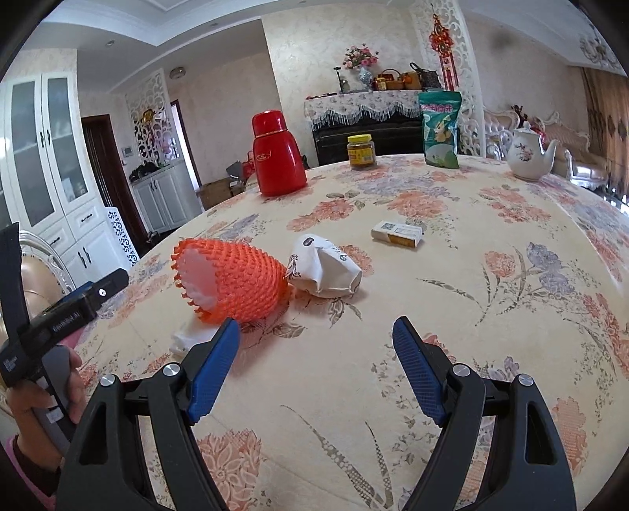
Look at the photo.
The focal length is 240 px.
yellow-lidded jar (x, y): (x=361, y=151)
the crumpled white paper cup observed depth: 24.2 centimetres.
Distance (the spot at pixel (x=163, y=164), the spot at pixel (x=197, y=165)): 104.4 centimetres.
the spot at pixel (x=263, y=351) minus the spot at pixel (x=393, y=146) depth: -190.4 centimetres.
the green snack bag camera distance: 56.7 centimetres.
